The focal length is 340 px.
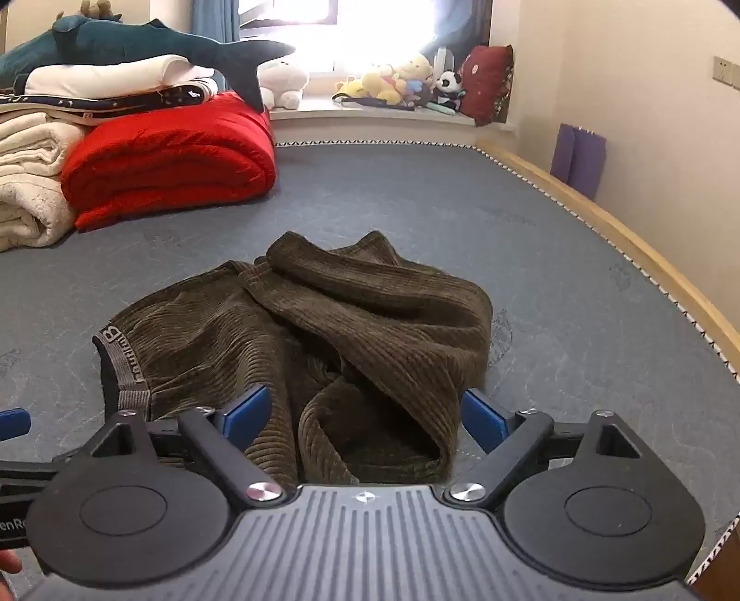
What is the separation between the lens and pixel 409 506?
0.055 meters

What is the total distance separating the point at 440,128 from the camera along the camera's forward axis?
50.44 inches

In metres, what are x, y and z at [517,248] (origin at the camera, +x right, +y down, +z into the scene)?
(0.303, -0.135, 0.656)

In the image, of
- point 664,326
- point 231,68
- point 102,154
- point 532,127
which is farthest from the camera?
point 532,127

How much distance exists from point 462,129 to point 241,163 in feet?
3.251

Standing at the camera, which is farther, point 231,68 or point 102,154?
point 231,68

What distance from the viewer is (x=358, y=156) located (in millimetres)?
1091

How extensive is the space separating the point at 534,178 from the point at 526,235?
455 millimetres

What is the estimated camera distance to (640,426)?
329 millimetres

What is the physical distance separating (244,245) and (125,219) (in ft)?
1.477

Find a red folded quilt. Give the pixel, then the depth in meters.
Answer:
(170, 170), 0.698 meters

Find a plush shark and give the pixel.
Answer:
(138,41)

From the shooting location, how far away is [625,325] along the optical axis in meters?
0.484

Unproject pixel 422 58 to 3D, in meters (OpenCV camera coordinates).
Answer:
(0.238, -1.159, 1.240)

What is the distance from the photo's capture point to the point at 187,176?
721 mm

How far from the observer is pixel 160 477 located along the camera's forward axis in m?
0.055

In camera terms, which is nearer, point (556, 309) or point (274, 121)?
point (556, 309)

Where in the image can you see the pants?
(323, 333)

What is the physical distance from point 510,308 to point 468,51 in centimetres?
153.8

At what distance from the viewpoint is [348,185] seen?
2.867 ft
